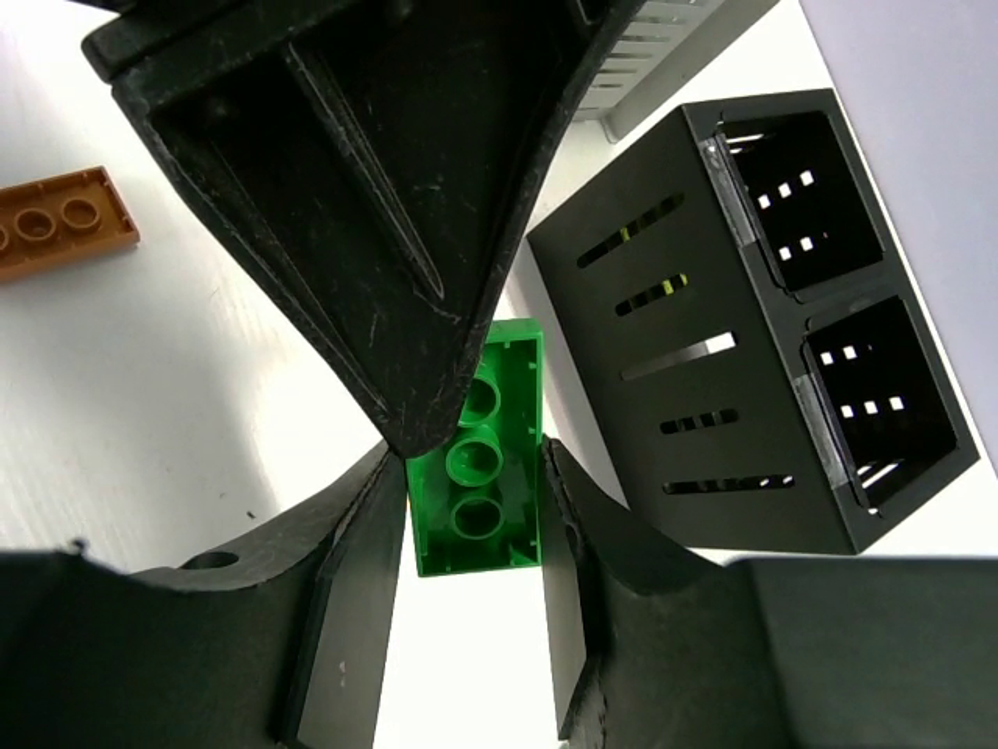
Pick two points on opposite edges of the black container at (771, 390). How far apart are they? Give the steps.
Actual size ≈ 16.2 cm
Edge pixels: (591, 400), (907, 274)
Size in the image = √((907 - 591)² + (400 - 274)²) = 340 px
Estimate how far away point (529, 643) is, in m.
0.303
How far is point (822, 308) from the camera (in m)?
0.250
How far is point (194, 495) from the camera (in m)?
0.251
